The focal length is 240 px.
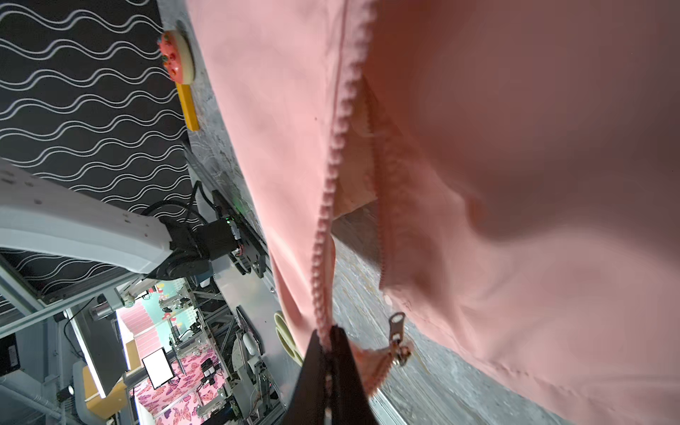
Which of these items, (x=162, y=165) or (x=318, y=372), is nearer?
(x=318, y=372)

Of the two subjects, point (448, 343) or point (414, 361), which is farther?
point (414, 361)

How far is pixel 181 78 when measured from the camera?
1.210ft

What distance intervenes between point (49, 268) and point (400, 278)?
2.590ft

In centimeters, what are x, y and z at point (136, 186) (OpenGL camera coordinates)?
(-47.0, 4.7, -58.3)

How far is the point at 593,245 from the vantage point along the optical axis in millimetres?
89

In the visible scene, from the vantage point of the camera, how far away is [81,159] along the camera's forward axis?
1.613 ft

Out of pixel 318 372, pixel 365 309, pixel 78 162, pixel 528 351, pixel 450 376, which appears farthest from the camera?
pixel 78 162

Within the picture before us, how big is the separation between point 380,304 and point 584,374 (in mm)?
129

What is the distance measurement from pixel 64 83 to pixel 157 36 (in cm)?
18.1

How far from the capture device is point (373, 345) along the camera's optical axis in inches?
9.53

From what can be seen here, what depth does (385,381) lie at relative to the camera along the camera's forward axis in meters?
0.247

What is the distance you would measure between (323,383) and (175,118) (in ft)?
2.186

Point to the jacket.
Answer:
(515, 146)

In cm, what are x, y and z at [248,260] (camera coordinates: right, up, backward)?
(-15.1, -9.4, -45.1)

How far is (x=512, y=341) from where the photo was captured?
121 mm

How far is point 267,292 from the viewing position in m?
0.449

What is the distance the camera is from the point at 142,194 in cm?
60.2

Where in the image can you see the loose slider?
[397,336]
